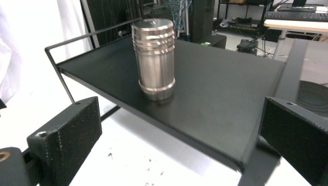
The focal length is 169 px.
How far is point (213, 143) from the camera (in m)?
0.14
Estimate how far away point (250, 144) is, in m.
0.14
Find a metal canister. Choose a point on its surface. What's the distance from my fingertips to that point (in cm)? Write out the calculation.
Where the fingertips would meet: pixel (176, 102), depth ≈ 11.2 cm
Metal canister: pixel (153, 58), depth ≈ 16.2 cm
Ahead = object depth - fingertip depth = 16.2 - 11.2 = 5.0 cm
Right of the fingertips ≈ -1.9 cm
Down from the fingertips ≈ -3.9 cm
Distance = √(ahead² + right² + down²) = √(5.0² + (-1.9)² + (-3.9)²) = 6.6 cm
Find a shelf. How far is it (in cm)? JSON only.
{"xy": [217, 77], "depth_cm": 22.4}
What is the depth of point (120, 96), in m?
0.20
